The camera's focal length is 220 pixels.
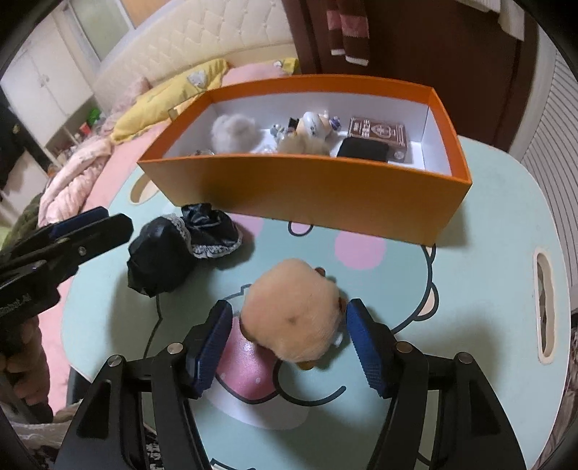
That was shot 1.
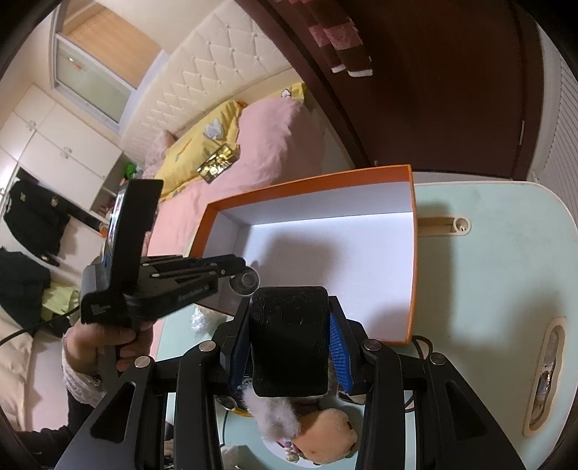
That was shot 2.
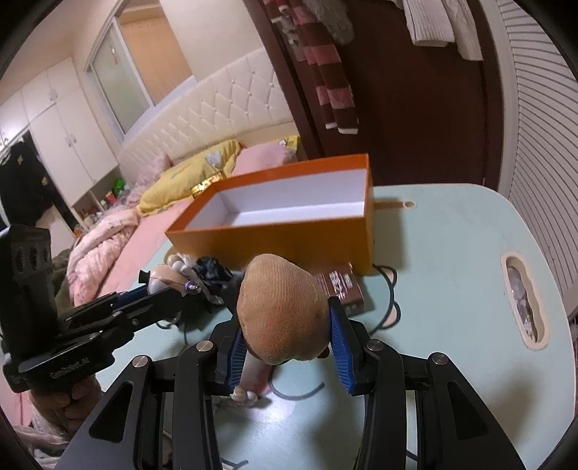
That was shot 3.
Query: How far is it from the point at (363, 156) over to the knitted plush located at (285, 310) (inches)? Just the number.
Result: 8.7
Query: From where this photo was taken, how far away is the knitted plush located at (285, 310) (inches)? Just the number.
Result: 3.4
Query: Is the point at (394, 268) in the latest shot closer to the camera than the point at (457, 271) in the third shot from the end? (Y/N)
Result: N
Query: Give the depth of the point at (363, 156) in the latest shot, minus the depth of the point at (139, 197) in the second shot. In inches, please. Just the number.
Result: 4.5
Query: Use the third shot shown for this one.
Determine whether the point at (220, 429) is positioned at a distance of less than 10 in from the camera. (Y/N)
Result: Y
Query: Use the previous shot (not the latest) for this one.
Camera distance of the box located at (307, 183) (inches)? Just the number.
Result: 8.2
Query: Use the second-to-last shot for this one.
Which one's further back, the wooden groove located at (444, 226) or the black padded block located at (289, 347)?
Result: wooden groove
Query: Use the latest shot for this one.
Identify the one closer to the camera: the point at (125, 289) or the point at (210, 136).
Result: point at (125, 289)
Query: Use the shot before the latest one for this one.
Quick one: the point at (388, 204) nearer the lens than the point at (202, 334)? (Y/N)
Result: Y
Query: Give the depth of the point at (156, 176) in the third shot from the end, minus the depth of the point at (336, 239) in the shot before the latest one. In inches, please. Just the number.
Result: -2.6
